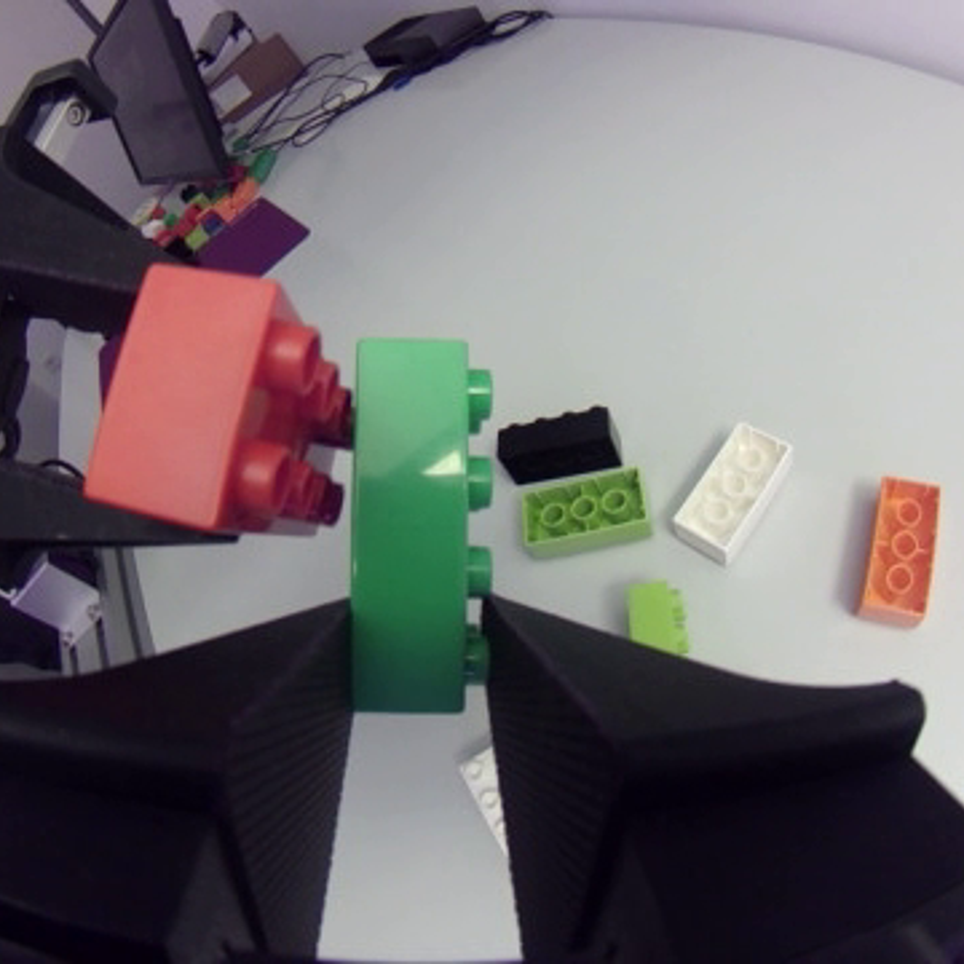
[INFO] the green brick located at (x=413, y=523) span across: 2.2 cm
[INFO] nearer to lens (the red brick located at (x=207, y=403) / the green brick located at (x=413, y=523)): the red brick
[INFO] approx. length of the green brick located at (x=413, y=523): 7.5 cm
